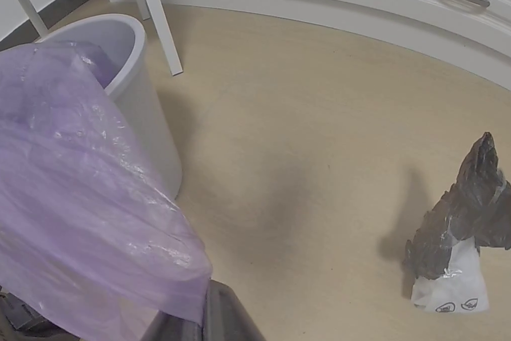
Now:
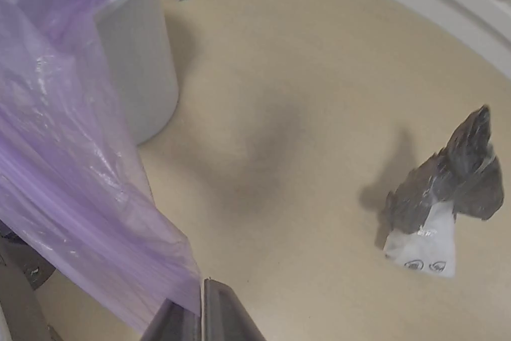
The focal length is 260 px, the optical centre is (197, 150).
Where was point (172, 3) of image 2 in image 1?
[166, 79]
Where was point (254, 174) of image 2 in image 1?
[267, 243]
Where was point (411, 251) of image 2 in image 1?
[440, 295]
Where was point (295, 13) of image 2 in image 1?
[286, 73]
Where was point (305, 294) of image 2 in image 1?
out of view
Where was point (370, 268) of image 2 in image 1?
[400, 320]
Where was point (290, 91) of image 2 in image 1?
[292, 152]
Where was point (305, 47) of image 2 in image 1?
[300, 106]
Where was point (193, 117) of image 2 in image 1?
[198, 191]
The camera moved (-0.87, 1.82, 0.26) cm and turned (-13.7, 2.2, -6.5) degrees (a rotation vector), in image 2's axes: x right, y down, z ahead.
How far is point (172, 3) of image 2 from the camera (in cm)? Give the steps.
Same point in image 1: (166, 79)
Lens distortion: too large to triangulate
Estimated depth ≈ 52.3 cm
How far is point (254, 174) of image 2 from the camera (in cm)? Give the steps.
Same point in image 1: (267, 243)
Lens distortion: small
With the camera's turn undone = (267, 243) rotated by (13.7, -2.2, 6.5) degrees = (246, 183)
Parallax in y = 183 - 174 = 9 px, too small to triangulate
Estimated depth ≈ 35.1 cm
